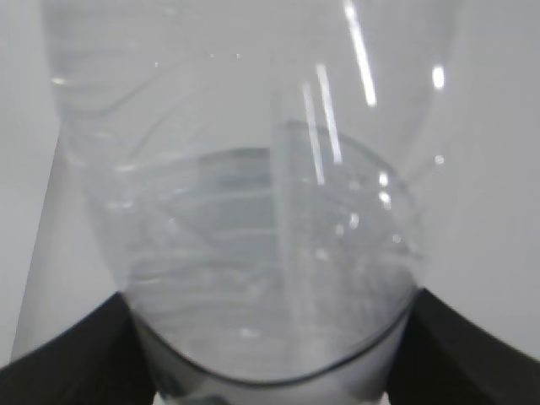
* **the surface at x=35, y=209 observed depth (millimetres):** 380
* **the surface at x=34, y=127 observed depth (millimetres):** 383
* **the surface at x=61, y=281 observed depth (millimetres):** 408
